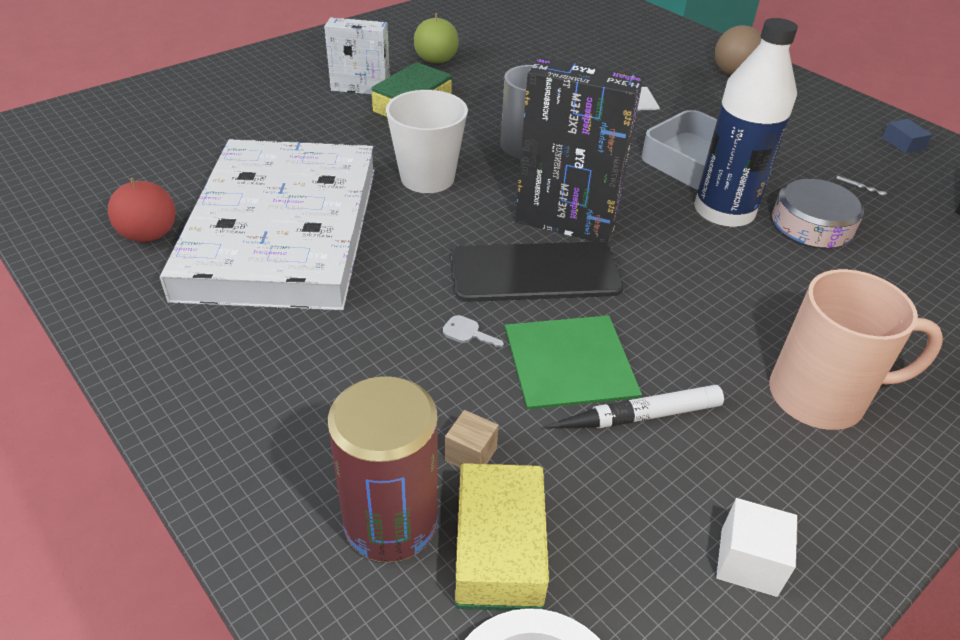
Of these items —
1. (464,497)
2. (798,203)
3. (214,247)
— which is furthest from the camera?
(798,203)

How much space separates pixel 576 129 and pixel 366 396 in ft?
1.21

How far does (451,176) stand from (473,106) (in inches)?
7.39

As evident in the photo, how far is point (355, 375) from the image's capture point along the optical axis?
0.66 m

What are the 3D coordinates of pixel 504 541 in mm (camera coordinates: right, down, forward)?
(16, 143, 503)

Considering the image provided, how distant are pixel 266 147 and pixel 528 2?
0.60 metres

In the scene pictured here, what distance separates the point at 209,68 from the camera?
1052mm

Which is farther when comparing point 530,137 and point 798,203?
point 798,203

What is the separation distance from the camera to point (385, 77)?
997 mm

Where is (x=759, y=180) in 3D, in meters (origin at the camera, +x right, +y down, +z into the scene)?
(0.285, -0.142, 0.796)

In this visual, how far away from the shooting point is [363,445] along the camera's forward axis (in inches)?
17.83

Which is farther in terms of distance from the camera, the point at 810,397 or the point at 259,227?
the point at 259,227

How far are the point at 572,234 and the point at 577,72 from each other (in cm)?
16.7

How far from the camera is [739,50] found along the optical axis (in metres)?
1.04

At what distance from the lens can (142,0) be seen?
108.44 inches

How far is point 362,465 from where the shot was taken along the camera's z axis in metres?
0.46

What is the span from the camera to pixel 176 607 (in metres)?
1.15
